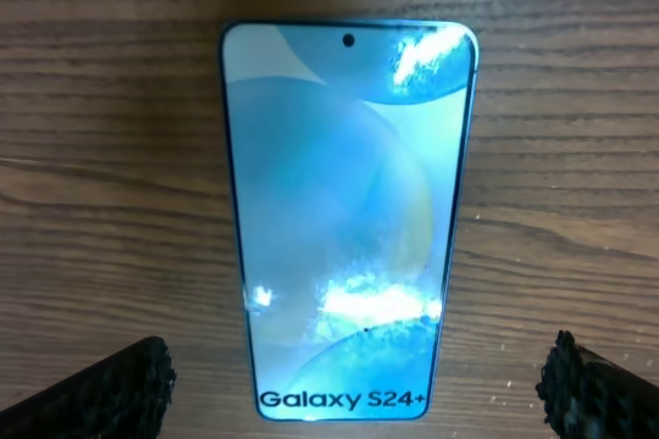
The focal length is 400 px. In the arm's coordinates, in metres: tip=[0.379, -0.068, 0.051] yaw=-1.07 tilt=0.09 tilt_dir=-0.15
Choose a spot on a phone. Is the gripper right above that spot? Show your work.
Phone: pixel (348, 92)
Where the gripper would land: (354, 261)
Error right in the image: about -0.001 m
Error up in the image: about 0.058 m
Image right, in the arm's axes = (cos(yaw), sin(yaw)) = (cos(-1.07), sin(-1.07)) = (0.480, -0.877)
Image up, in the arm's axes = (-sin(yaw), cos(yaw)) = (0.877, 0.480)
Move = error right * image right + error up * image up = -0.001 * (0.480, -0.877) + 0.058 * (0.877, 0.480) = (0.050, 0.029) m
Goal = tip + move = (0.379, -0.068) + (0.050, 0.029) = (0.429, -0.039) m
Distance to move = sqrt(0.050^2 + 0.029^2) = 0.058 m
Lined up (within 0.02 m)? 0.058 >= 0.02, so no
